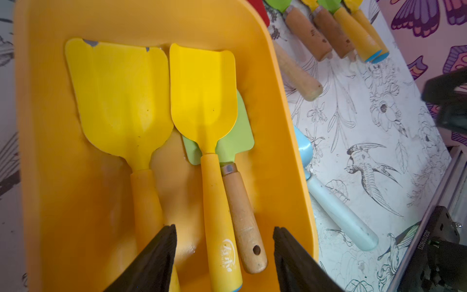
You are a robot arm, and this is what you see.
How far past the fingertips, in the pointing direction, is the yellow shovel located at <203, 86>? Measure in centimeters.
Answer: Roughly 10.7 centimeters.
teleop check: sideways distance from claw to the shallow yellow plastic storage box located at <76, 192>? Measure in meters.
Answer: Best guess: 0.097 meters to the left.
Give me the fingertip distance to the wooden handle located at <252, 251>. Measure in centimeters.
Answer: About 5.8 centimeters straight-line.
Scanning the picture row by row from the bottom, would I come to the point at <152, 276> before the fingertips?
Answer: Yes.
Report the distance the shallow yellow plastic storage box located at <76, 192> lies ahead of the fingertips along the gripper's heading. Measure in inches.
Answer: Approximately 0.8 inches.
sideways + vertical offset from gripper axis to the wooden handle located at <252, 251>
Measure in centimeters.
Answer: You'd move 2.2 centimeters to the right and 4.9 centimeters down.
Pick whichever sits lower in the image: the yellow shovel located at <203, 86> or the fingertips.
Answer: In the image, the fingertips appear lower than the yellow shovel located at <203, 86>.
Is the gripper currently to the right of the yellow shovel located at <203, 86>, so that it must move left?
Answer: yes
